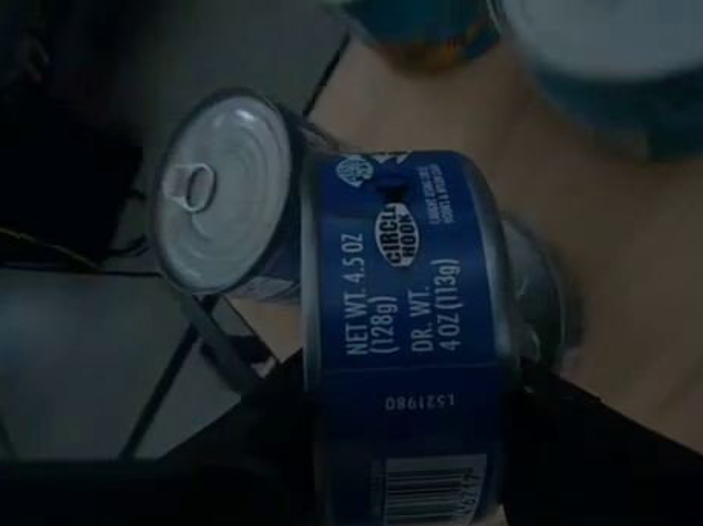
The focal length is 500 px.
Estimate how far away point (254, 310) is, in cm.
26.0
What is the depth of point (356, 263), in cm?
8.2
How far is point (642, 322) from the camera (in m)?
0.162
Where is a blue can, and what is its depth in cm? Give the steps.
Pixel: (410, 305)
Opposite edges: (306, 346), (516, 337)
Size in pixels = sqrt((516 - 306)**2 + (346 - 337)**2) = 210 px
True size ~ 3.4 cm
Depth = focal length * true size / size in pixels = 500 * 3.4 / 210 = 8.1 cm
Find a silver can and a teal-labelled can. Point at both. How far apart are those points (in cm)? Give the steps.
Silver can: at (226, 232), depth ~ 19.2 cm
Teal-labelled can: at (430, 36), depth ~ 18.9 cm
Offset across the image ~ 10.9 cm
Depth offset = 19.2 - 18.9 = 0.3 cm
Total distance = sqrt(offset across the image**2 + depth offset**2) = sqrt(10.9**2 + 0.3**2) = 10.9 cm
